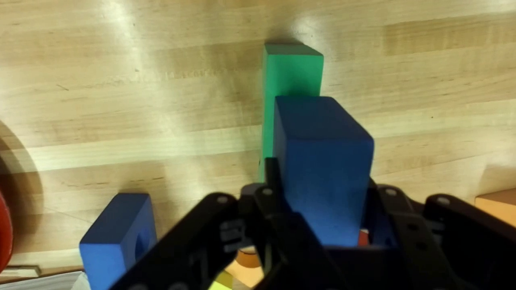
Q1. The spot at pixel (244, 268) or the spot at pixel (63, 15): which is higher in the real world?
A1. The spot at pixel (244, 268).

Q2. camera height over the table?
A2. About 26.7 centimetres.

